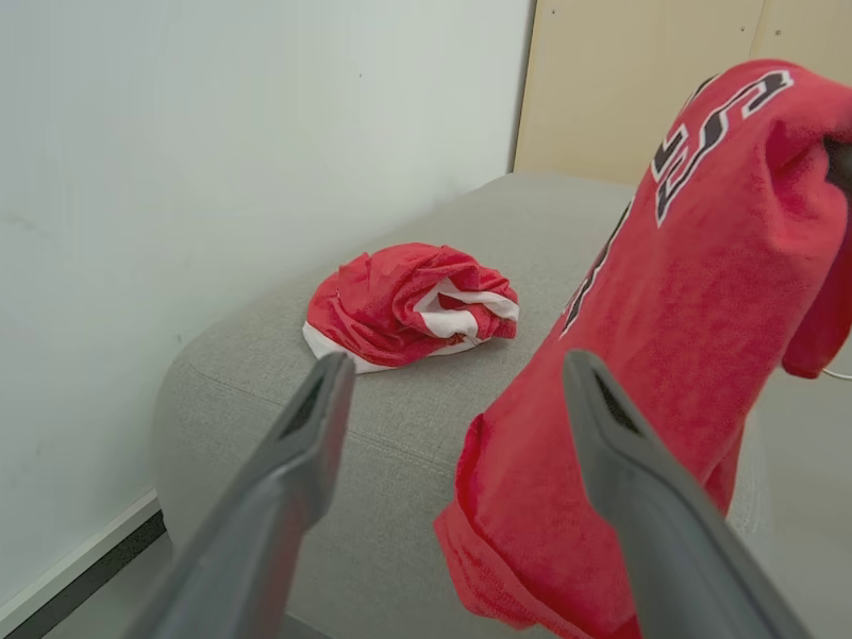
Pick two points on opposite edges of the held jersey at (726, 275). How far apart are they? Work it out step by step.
Physical size: about 28.1 cm
Edge pixels: (503, 621), (849, 86)
Size in the image = sqrt((849 - 503)^2 + (621 - 86)^2) = 637 px
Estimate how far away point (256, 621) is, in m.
0.064
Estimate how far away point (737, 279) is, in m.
0.174
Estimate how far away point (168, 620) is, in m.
0.057
